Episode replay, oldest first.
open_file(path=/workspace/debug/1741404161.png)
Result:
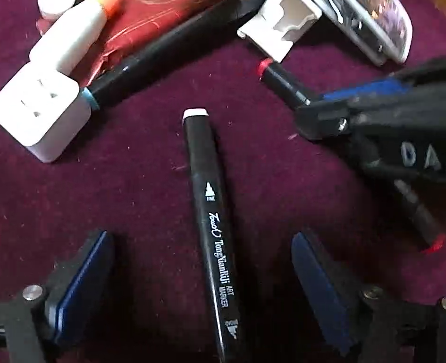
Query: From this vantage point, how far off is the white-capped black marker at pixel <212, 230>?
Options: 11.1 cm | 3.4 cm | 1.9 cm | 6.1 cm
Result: 11.1 cm
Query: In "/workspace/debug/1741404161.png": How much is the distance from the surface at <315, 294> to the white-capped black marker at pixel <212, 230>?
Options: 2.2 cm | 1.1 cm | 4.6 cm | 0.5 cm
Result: 4.6 cm
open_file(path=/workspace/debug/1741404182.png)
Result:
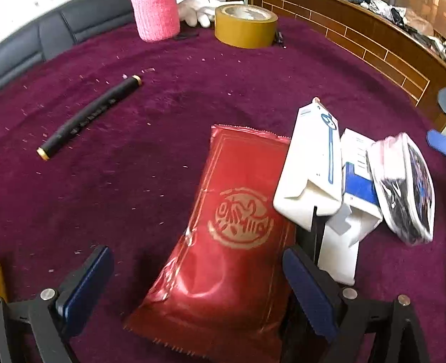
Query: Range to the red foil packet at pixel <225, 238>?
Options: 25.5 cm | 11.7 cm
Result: 11.7 cm
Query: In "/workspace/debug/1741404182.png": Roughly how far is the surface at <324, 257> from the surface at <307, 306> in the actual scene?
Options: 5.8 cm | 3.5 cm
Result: 5.8 cm
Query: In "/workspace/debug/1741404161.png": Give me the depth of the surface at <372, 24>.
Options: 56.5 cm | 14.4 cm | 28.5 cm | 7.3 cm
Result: 14.4 cm
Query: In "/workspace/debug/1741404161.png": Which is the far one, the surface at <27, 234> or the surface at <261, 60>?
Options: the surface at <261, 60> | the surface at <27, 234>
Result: the surface at <261, 60>
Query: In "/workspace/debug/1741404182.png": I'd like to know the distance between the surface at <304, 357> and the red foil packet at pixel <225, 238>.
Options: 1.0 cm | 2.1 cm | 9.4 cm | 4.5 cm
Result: 9.4 cm
